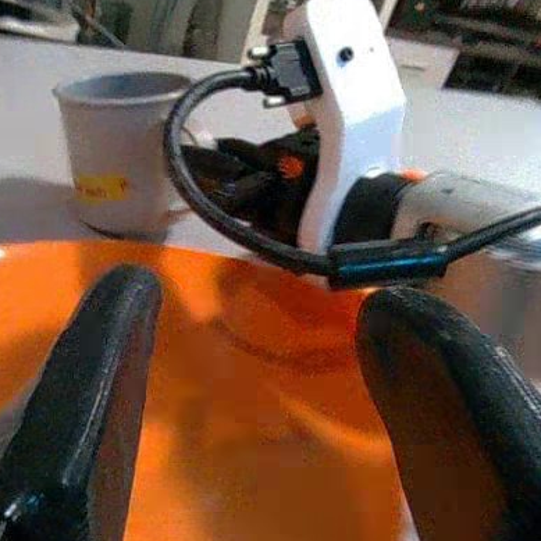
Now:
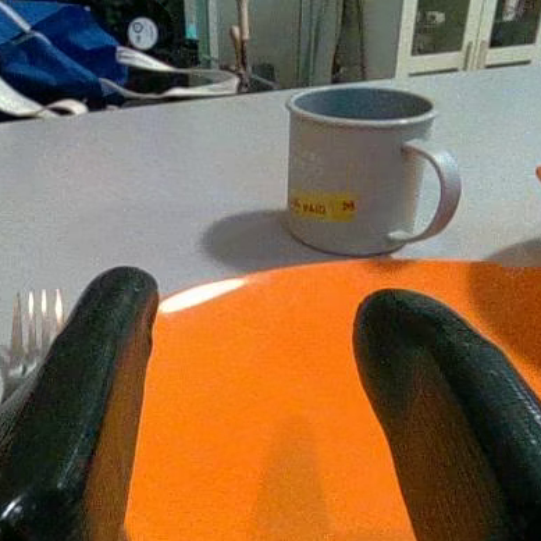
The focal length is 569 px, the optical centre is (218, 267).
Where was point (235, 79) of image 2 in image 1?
[75, 26]
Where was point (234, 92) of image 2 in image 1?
[72, 40]
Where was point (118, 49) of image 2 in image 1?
out of view
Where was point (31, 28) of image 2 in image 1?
out of view
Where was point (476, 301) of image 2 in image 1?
[220, 291]
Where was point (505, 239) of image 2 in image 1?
hidden
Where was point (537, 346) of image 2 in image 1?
[254, 336]
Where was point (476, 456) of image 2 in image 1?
on the gripper
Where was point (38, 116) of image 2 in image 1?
out of view
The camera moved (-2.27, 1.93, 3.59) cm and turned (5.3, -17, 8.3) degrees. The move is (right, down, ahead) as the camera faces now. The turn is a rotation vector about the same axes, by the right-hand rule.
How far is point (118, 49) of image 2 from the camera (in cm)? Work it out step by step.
Same point in image 1: out of view, so can't triangulate
Estimated depth ≈ 78.0 cm
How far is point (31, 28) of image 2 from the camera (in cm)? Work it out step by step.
Same point in image 1: out of view, so can't triangulate
Estimated depth ≈ 68.6 cm
